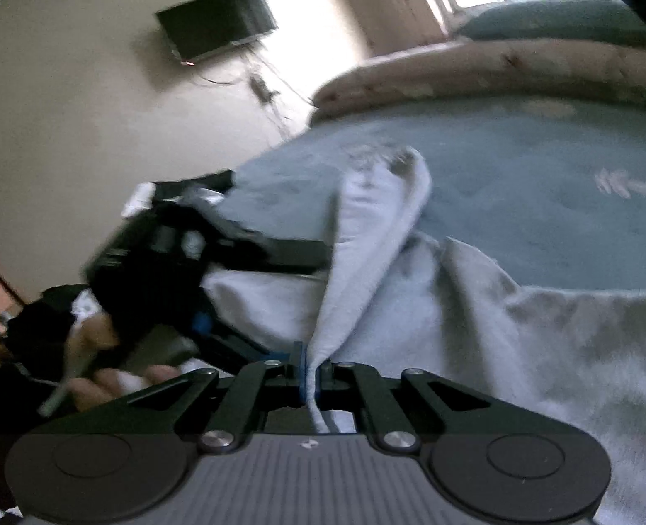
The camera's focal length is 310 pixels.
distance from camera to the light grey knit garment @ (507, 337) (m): 0.18
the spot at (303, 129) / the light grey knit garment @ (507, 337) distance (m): 1.99
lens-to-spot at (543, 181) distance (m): 0.31
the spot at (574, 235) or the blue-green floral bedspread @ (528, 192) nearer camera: spot at (574, 235)
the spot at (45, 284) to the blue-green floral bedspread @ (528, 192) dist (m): 1.92
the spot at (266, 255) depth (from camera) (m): 0.17
